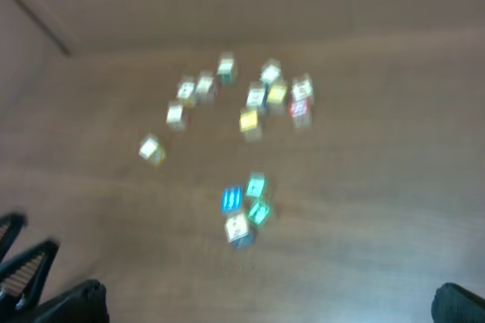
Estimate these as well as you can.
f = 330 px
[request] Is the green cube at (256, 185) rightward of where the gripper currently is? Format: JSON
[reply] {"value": false}
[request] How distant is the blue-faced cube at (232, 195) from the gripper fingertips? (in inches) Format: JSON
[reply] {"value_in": 15.8}
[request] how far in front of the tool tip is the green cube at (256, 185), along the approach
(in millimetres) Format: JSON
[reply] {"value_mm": 368}
